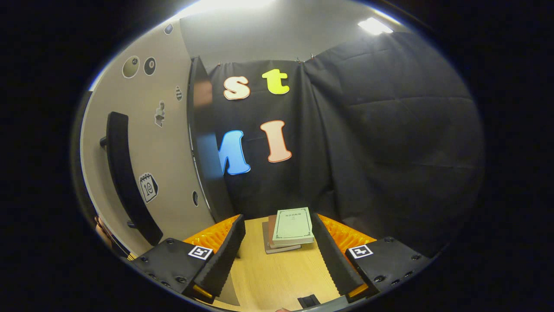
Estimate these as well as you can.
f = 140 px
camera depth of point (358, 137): 0.676m.
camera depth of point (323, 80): 0.750m.
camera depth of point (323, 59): 0.730m.
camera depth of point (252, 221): 0.729m.
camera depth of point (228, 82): 0.810m.
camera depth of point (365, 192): 0.668m.
